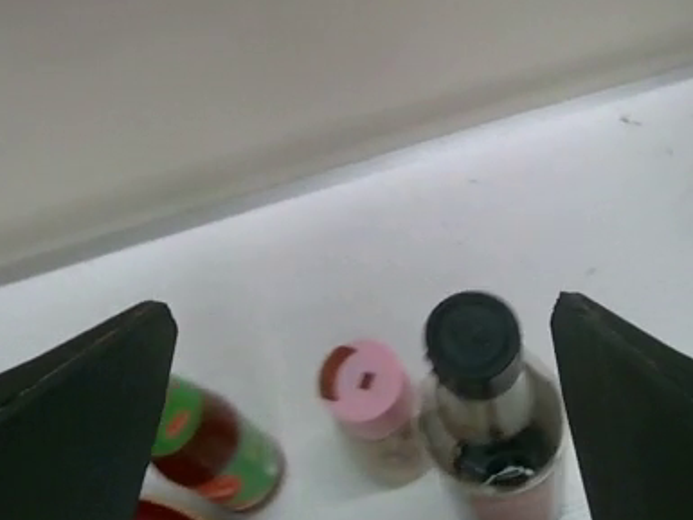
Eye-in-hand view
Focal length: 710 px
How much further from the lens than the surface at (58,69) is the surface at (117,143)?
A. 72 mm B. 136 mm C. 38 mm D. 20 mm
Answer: A. 72 mm
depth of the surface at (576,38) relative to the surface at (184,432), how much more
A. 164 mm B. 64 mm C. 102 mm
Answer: A. 164 mm
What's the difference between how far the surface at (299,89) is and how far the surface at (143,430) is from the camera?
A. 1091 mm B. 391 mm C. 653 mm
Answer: B. 391 mm
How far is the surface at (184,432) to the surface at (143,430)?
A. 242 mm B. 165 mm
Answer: A. 242 mm
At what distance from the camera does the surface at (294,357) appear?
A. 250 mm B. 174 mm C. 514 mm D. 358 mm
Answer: C. 514 mm
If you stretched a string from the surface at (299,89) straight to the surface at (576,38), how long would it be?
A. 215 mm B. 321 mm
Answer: A. 215 mm
